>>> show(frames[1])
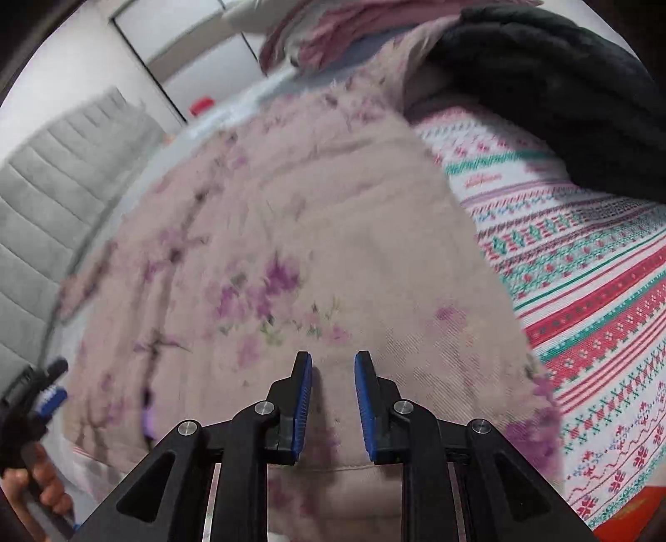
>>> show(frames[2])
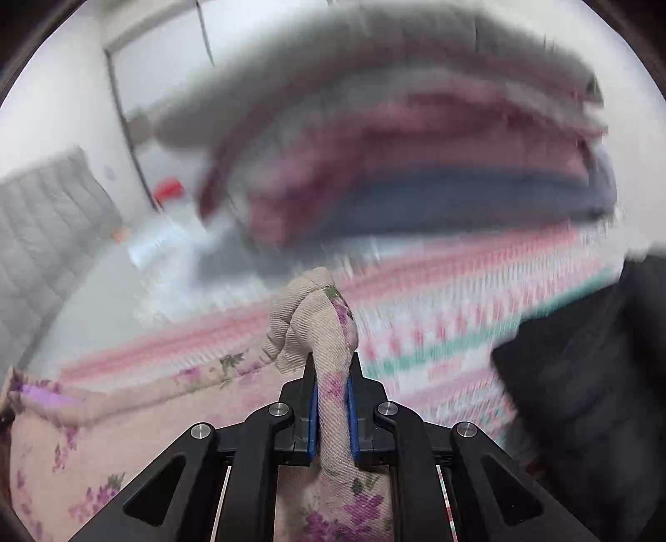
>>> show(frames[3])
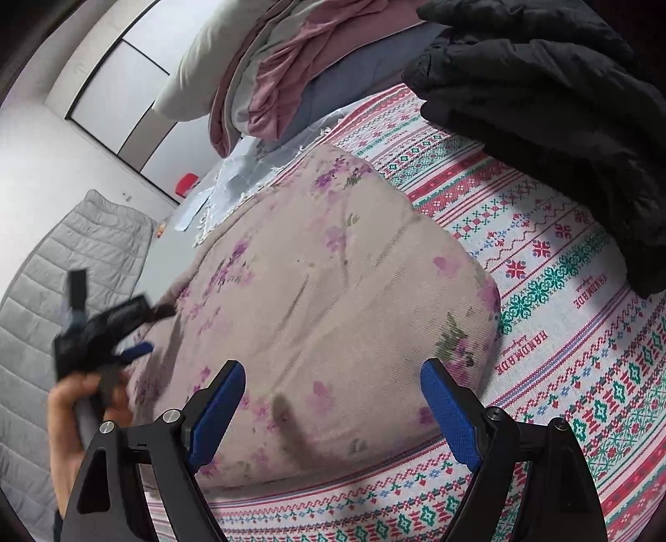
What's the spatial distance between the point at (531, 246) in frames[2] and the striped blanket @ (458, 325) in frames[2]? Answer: 23.5 cm
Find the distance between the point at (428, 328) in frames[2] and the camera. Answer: 27.5 cm
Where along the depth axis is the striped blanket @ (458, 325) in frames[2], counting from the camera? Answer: 27.0 cm
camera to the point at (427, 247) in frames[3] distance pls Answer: 13.0 cm
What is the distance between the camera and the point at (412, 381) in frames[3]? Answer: 11.0 cm
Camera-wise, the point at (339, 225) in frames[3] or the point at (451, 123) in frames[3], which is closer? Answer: the point at (339, 225) in frames[3]
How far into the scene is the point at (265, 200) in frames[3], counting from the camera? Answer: 27.7 cm
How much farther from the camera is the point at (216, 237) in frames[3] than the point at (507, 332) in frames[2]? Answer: 6.8 cm
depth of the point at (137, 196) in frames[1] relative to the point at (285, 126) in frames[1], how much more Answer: 30.0 cm
